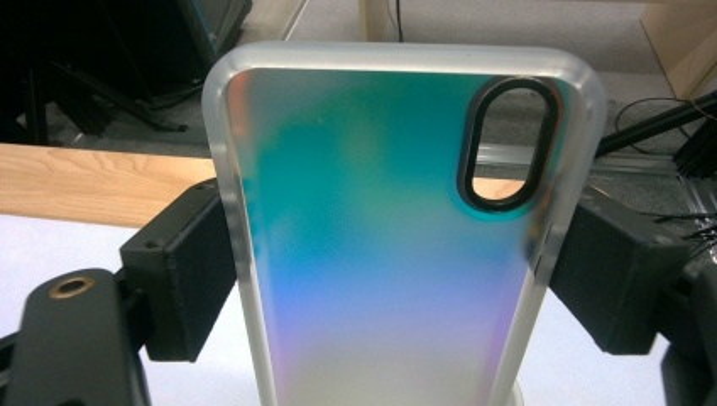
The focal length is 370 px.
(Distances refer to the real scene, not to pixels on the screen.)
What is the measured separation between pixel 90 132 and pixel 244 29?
0.82 metres

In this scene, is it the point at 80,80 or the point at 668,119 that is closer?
the point at 668,119

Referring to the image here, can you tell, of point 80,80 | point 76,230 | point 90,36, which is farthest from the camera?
point 80,80

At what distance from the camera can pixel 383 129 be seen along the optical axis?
7.1 cm

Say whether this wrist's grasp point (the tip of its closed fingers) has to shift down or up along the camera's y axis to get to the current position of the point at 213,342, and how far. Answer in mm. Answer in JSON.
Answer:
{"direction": "down", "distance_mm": 92}

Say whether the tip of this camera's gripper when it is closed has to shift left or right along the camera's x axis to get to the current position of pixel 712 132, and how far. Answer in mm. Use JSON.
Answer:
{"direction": "right", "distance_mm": 1019}

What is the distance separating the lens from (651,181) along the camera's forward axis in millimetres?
1126

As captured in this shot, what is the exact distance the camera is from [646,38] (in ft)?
5.03

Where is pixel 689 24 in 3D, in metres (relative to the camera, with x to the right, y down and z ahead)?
(1.221, -0.657, 1.351)

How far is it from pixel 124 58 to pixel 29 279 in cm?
115.1

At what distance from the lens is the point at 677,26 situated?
140.5 cm

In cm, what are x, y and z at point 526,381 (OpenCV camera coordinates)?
(11.0, 11.6, 23.7)

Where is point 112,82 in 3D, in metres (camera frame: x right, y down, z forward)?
(-0.881, -0.433, 1.310)

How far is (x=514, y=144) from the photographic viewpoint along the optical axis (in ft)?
4.08

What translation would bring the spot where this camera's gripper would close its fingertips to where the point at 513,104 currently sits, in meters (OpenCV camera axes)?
(0.566, -0.371, 1.243)

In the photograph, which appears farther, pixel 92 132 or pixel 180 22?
pixel 92 132

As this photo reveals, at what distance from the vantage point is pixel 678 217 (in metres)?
1.04

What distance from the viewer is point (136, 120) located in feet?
4.63

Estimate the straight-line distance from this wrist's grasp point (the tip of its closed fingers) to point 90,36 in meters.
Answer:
1.43

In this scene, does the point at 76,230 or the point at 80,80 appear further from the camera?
the point at 80,80

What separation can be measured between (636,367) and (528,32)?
5.689ft

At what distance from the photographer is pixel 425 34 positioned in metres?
1.68

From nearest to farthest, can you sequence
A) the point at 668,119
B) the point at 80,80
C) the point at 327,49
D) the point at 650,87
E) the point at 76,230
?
the point at 327,49
the point at 76,230
the point at 668,119
the point at 80,80
the point at 650,87

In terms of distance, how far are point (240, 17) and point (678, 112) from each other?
171.8cm

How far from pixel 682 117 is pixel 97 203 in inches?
52.95

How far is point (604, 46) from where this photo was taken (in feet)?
5.00

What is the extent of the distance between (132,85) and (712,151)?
6.199 ft
